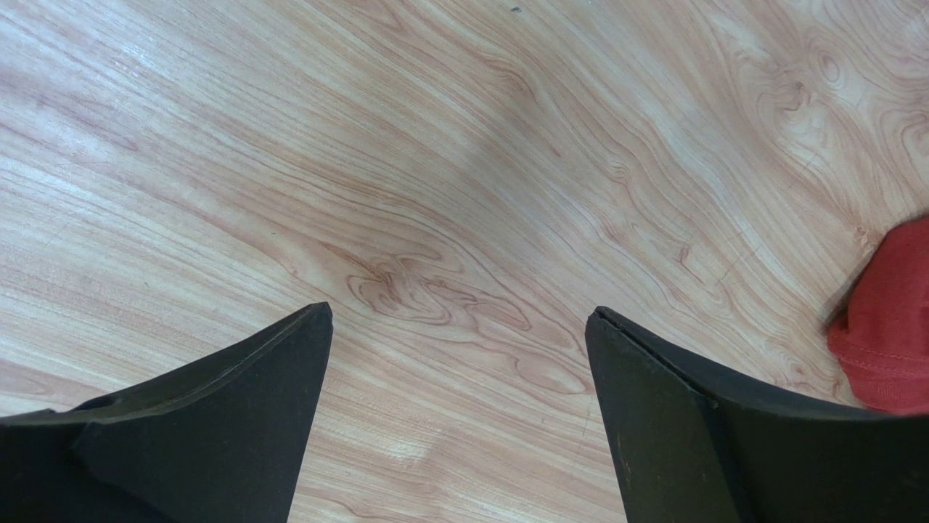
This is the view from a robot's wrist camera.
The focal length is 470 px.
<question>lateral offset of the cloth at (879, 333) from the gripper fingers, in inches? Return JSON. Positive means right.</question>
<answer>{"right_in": 8.1}</answer>
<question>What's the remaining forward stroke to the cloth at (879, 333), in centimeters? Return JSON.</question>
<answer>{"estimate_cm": 3.4}</answer>
